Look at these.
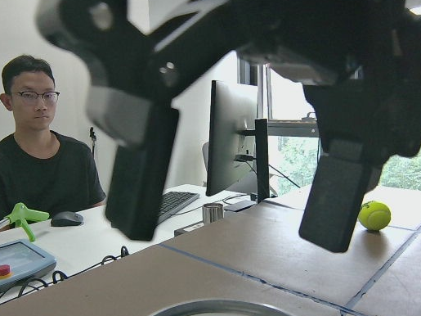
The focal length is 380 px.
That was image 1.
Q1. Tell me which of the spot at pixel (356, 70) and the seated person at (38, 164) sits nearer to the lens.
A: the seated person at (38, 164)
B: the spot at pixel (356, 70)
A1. B: the spot at pixel (356, 70)

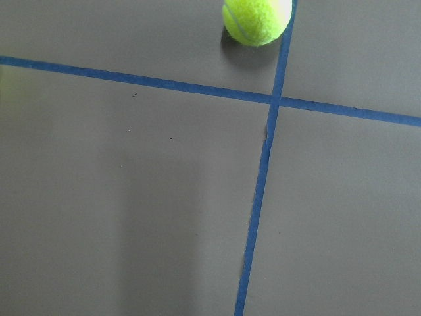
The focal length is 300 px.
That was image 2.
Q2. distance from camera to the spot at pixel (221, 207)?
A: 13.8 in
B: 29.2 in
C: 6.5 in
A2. A: 13.8 in

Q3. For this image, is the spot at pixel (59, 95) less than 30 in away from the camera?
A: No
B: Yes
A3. B: Yes

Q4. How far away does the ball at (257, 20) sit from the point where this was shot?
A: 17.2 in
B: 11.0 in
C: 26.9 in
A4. B: 11.0 in

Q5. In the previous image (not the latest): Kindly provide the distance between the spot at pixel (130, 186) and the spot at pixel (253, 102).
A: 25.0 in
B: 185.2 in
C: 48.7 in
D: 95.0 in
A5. C: 48.7 in

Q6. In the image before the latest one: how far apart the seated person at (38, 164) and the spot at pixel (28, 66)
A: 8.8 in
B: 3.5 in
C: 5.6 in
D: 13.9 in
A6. D: 13.9 in

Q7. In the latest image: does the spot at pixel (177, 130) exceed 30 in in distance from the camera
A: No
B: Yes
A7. A: No

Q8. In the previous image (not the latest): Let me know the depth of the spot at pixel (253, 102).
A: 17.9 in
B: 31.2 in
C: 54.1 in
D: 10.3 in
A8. C: 54.1 in

